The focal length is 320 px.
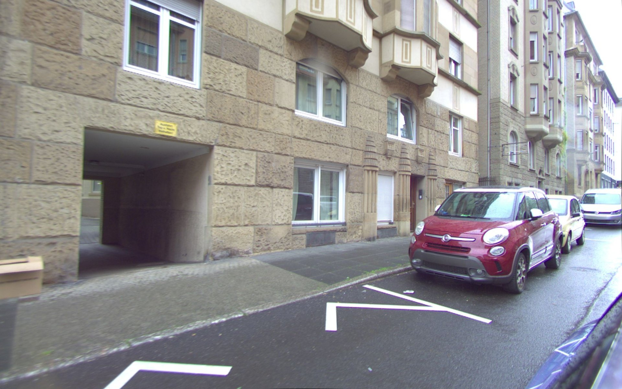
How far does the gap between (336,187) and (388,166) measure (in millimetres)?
2090

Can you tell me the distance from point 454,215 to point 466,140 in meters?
9.95

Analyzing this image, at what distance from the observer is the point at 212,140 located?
6.54 m

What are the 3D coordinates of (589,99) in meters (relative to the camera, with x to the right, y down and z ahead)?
(28.01, -8.75, 31.90)

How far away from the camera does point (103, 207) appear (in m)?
13.2

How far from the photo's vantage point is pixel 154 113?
5833 mm

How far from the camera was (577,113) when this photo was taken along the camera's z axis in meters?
30.1

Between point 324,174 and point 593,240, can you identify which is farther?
point 593,240

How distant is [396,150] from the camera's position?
10.8 meters

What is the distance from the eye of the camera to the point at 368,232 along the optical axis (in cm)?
955

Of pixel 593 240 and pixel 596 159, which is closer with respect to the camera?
pixel 593 240

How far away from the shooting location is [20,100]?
461 cm

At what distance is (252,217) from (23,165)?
3.91 metres

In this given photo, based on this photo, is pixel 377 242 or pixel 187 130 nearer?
pixel 187 130

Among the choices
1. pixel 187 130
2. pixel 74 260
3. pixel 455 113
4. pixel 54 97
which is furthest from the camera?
pixel 455 113

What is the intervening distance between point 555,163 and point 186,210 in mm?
27669

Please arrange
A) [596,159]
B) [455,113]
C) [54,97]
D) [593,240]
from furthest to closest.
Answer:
[596,159], [455,113], [593,240], [54,97]

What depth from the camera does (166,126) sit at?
19.4 feet

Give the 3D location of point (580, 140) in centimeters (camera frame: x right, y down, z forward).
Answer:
(2611, -457, 3065)

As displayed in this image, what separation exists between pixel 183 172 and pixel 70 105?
307cm

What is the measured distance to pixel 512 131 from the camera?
733 inches

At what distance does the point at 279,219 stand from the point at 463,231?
158 inches

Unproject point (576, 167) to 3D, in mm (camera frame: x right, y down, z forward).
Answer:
(25168, -2062, 30006)
